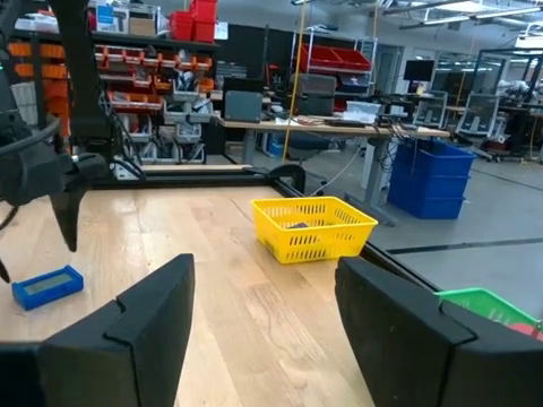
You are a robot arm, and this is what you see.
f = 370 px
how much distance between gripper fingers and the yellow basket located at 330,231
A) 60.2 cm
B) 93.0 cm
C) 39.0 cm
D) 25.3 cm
C
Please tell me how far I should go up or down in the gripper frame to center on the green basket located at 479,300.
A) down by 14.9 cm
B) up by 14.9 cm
A
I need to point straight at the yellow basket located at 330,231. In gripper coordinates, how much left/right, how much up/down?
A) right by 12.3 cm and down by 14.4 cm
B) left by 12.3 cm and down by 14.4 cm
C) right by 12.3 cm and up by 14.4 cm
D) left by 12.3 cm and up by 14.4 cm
A
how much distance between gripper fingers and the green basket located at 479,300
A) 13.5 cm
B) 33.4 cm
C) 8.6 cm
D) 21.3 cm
B
